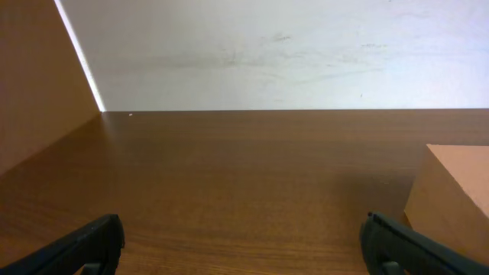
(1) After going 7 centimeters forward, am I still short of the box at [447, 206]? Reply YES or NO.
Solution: YES
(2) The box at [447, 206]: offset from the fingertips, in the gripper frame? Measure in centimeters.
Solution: 18.2 right, then 8.0 down, then 10.1 forward
